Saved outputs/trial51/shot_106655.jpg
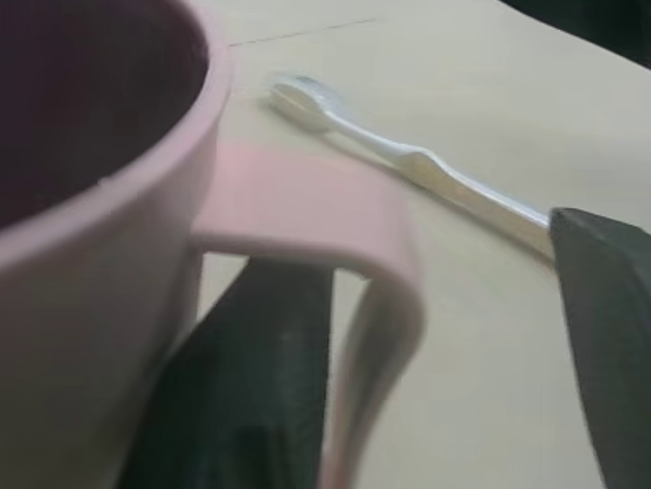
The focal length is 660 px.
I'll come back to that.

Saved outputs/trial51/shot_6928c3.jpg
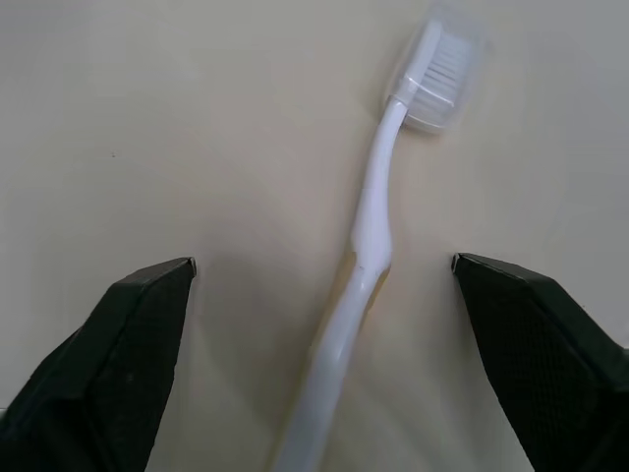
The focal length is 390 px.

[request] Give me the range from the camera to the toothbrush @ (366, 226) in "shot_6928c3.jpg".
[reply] 9.3 cm
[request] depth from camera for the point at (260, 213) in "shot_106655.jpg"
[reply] 7.8 cm
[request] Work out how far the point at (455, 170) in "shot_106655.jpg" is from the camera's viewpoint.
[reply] 29.8 cm
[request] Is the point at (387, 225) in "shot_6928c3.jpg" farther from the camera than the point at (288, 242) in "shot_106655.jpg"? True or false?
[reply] True
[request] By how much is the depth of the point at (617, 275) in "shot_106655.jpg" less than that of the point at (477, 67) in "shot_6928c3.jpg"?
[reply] 4.2 cm
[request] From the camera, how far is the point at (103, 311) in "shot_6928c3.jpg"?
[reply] 6.6 cm
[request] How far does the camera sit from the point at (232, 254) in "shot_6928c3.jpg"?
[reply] 10.0 cm
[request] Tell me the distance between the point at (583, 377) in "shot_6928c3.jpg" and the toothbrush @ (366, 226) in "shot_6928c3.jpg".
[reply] 5.0 cm
